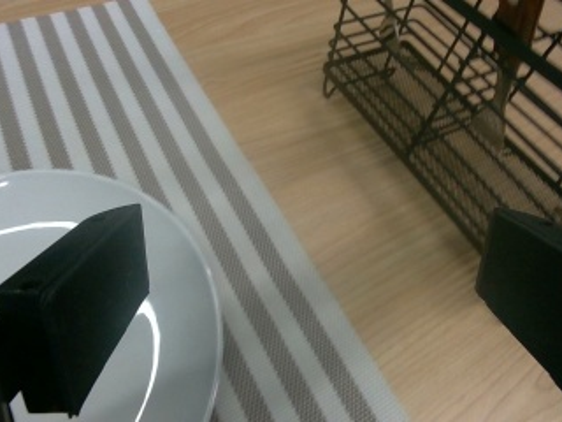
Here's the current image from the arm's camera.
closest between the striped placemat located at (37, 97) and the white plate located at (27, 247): white plate
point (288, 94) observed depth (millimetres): 300
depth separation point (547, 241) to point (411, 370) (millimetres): 129
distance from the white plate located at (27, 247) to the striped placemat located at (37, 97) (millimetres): 124
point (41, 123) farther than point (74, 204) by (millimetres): 40
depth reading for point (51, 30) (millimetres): 310
